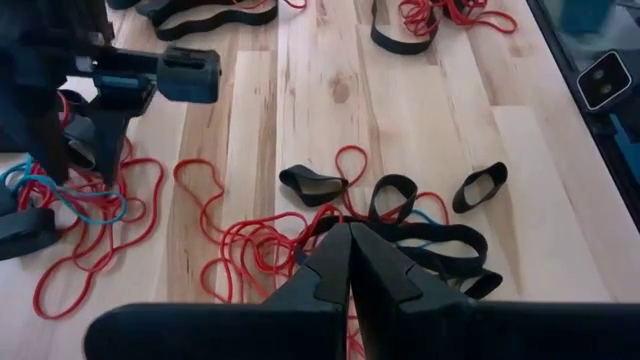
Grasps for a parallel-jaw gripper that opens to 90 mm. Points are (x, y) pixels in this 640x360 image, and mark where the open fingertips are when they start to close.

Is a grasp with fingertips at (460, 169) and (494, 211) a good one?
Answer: Yes

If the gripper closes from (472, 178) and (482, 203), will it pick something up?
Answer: No

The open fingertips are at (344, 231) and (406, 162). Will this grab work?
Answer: No

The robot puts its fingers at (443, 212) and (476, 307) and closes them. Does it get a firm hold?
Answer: Yes

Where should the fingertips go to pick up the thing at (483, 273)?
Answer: [[414, 285], [484, 221]]

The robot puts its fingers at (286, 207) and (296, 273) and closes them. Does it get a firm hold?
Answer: Yes

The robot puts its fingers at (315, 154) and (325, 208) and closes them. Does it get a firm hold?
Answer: No

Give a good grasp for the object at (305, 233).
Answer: [[282, 205], [295, 277]]

